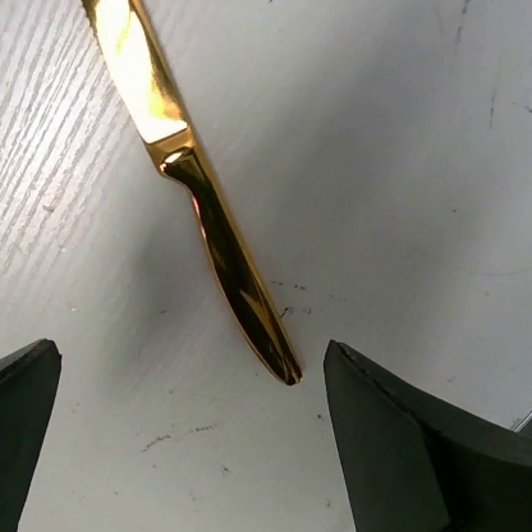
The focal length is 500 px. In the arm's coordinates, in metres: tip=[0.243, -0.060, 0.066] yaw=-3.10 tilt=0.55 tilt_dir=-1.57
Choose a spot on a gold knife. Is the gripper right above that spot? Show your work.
Gold knife: pixel (114, 7)
Spot straight below the gripper: (193, 291)
Gap right in the picture ≈ -0.027 m
Gap up in the picture ≈ 0.102 m
Picture right, in the arm's axes = (cos(yaw), sin(yaw)) = (cos(-3.10), sin(-3.10)) = (-0.999, -0.042)
Picture up, in the arm's axes = (-sin(yaw), cos(yaw)) = (0.042, -0.999)
Move = gap right · picture right + gap up · picture up = -0.027 · (-0.999, -0.042) + 0.102 · (0.042, -0.999) = (0.031, -0.101) m
Target = tip + move = (0.243, -0.060) + (0.031, -0.101) = (0.274, -0.161) m
Distance to move = √(0.031² + (-0.101)²) = 0.106 m
Lined up (within 0.02 m)? 0.106 ≥ 0.02, so no
